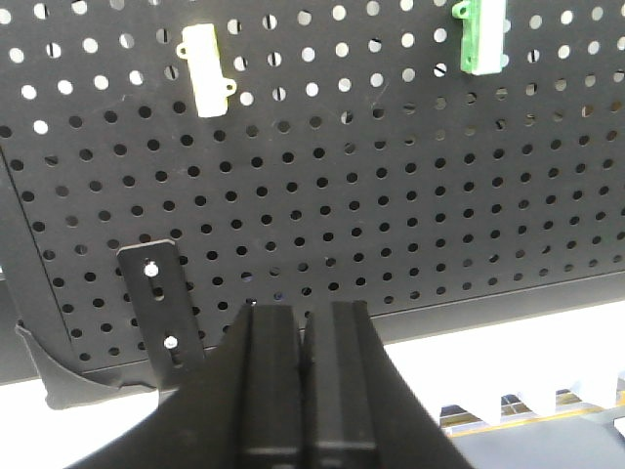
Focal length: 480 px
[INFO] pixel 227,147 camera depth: 0.24 m
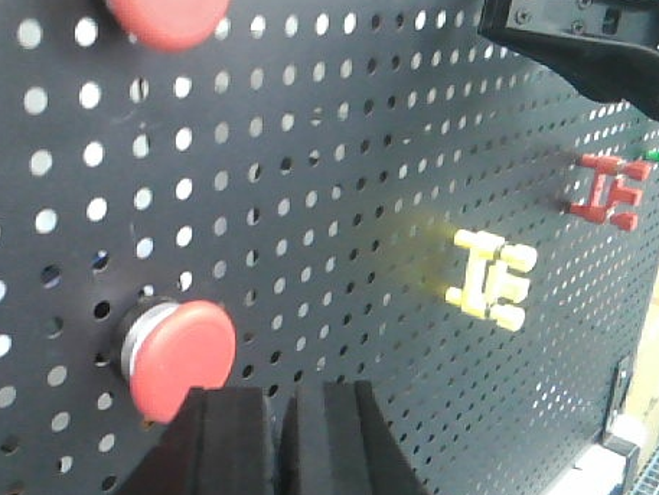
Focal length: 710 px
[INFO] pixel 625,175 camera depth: 0.48 m
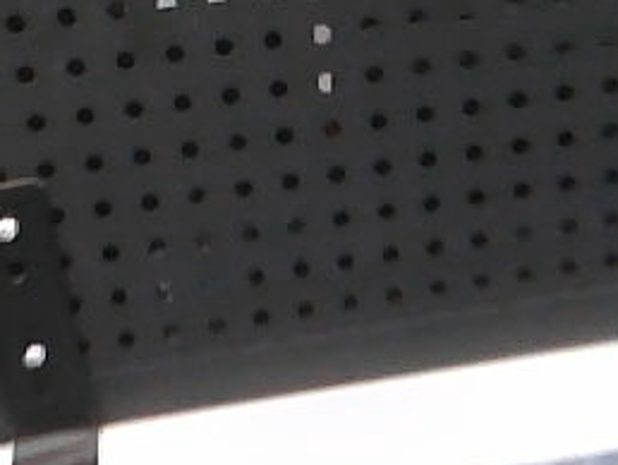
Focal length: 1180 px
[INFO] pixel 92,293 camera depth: 0.40 m
